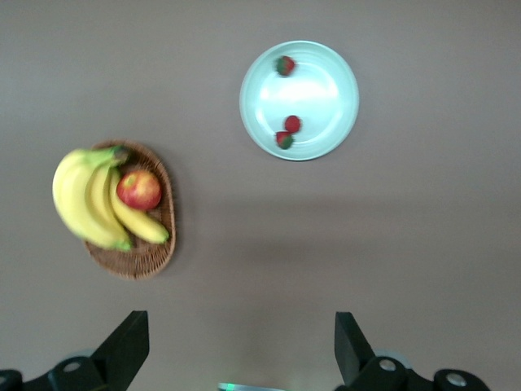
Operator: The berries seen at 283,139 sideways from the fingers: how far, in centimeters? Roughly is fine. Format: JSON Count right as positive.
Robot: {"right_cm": 5}
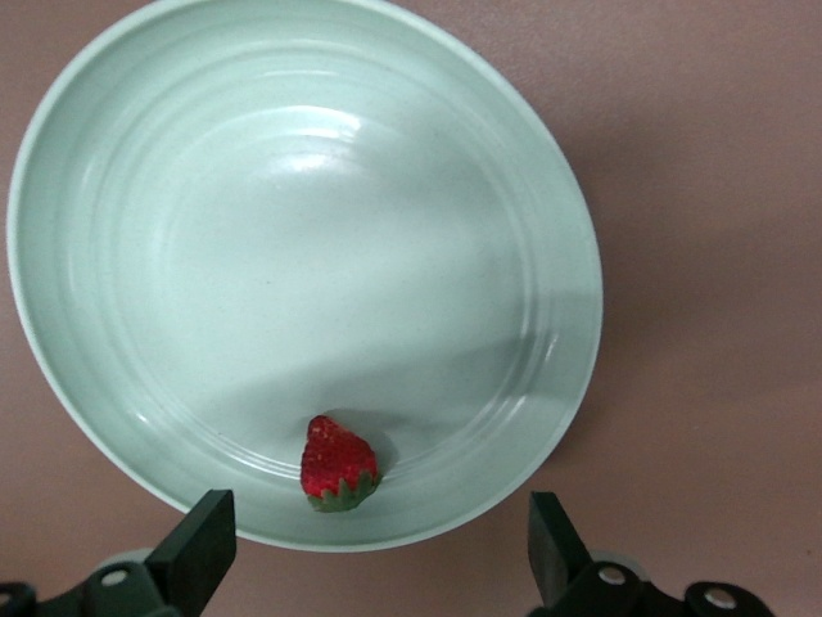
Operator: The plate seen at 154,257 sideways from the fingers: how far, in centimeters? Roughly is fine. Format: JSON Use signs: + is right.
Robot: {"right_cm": -8}
